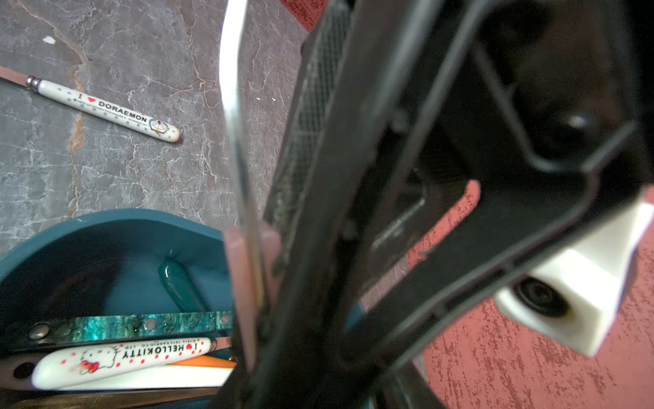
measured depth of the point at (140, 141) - 191 millimeters.
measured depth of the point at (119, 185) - 172 millimeters.
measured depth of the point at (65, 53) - 172 millimeters.
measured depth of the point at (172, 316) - 152 millimeters.
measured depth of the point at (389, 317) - 42 millimeters.
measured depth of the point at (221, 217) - 221 millimeters.
